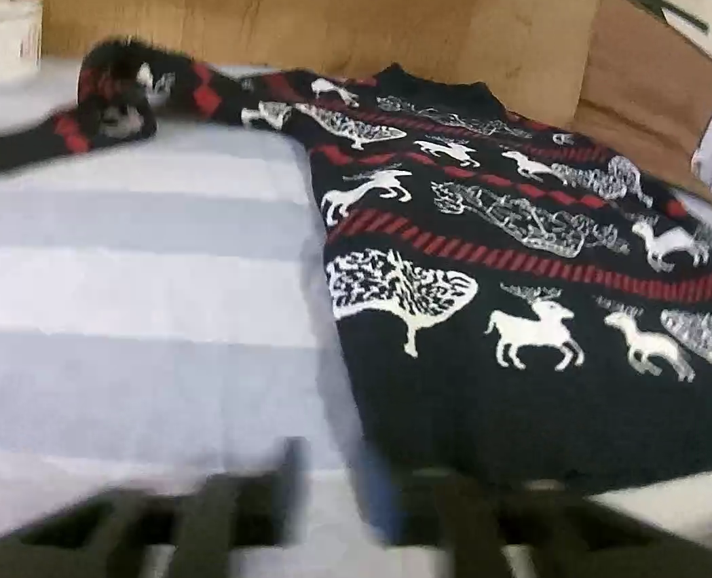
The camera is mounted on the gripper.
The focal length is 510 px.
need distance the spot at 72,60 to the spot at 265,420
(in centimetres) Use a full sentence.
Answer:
The spot at 72,60 and the spot at 265,420 sit about 50.5 cm from each other.
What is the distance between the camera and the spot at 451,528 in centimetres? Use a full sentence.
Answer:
The distance between the lens and the spot at 451,528 is 7.6 cm.
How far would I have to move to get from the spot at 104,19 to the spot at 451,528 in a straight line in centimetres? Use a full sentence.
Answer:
The 3D distance between the spot at 104,19 and the spot at 451,528 comes to 58.6 cm.
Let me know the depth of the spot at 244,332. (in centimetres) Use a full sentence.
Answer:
The range from the camera to the spot at 244,332 is 22.1 cm.
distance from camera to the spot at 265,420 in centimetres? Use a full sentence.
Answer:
As far as I can tell, the spot at 265,420 is 18.9 cm from the camera.
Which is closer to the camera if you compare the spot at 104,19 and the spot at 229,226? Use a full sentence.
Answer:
Of the spot at 104,19 and the spot at 229,226, the lower depth value goes to the spot at 229,226.
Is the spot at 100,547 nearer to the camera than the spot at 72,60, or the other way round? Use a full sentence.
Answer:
Comparing the spot at 72,60 with the spot at 100,547, the nearer to the camera is the spot at 100,547.
